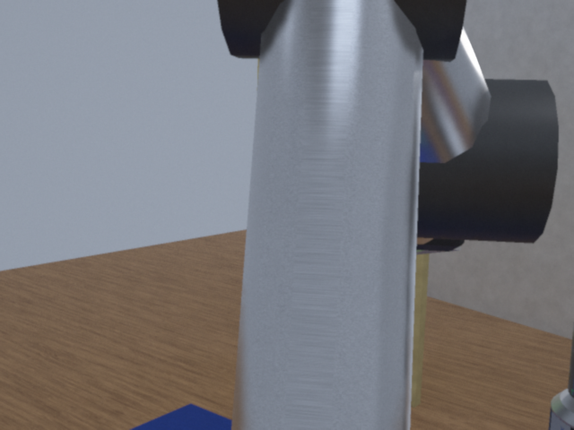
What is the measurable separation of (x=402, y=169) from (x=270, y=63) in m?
0.06

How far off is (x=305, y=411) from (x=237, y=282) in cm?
430.7

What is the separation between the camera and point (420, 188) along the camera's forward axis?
0.30 metres

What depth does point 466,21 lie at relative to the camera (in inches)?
153.15

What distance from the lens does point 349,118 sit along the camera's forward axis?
0.22 meters

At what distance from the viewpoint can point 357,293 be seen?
0.685 ft

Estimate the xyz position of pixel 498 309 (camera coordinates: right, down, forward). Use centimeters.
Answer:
(120.9, 54.1, 384.6)

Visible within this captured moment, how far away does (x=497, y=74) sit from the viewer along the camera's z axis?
12.301 ft

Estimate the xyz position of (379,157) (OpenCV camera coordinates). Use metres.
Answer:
(0.030, -0.019, 0.217)

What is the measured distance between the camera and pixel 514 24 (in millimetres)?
3643

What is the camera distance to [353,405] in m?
0.20

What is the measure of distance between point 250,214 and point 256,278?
0.93 inches

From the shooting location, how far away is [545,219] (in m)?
0.30

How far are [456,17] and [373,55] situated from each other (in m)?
0.03

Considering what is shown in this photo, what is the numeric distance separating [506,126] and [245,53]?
0.388 feet

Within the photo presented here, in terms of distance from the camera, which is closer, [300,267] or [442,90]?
[300,267]

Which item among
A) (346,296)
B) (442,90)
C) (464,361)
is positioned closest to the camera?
(346,296)

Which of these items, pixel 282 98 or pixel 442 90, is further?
pixel 442 90

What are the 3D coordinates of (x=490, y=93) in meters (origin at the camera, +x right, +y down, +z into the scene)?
(0.091, -0.055, 0.302)

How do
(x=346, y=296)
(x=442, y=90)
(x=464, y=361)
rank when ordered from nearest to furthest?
(x=346, y=296) < (x=442, y=90) < (x=464, y=361)

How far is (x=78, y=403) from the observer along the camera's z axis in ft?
8.41

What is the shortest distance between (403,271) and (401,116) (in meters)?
0.05
